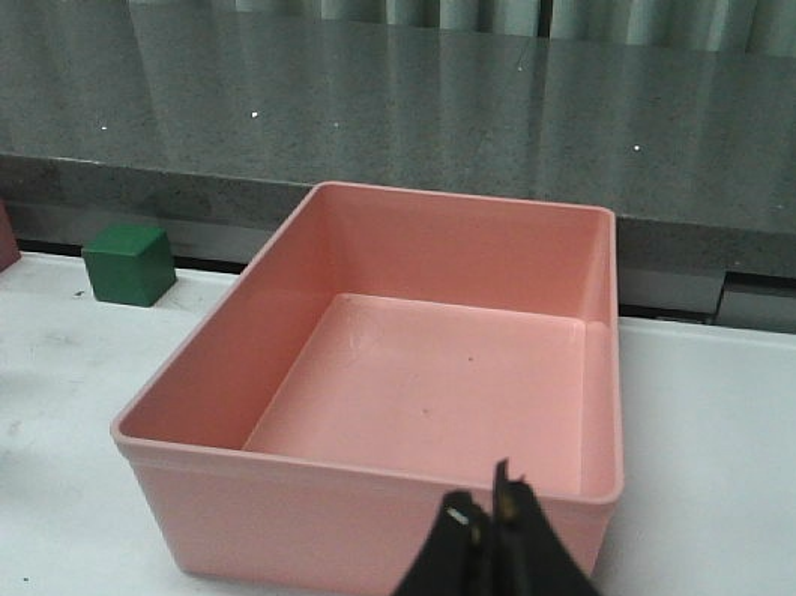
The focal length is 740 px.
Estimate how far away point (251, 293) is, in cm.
47.4
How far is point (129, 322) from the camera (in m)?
0.60
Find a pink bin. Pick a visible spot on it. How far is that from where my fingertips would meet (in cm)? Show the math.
Where the fingertips would meet: pixel (494, 545), depth ≈ 11.7 cm
Pink bin: pixel (377, 487), depth ≈ 33.4 cm
Ahead = object depth - fingertip depth = 33.4 - 11.7 = 21.7 cm
Right of the fingertips ≈ -4.7 cm
Down from the fingertips ≈ 3.3 cm
Distance = √(ahead² + right² + down²) = √(21.7² + (-4.7)² + 3.3²) = 22.4 cm
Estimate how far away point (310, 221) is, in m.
0.57
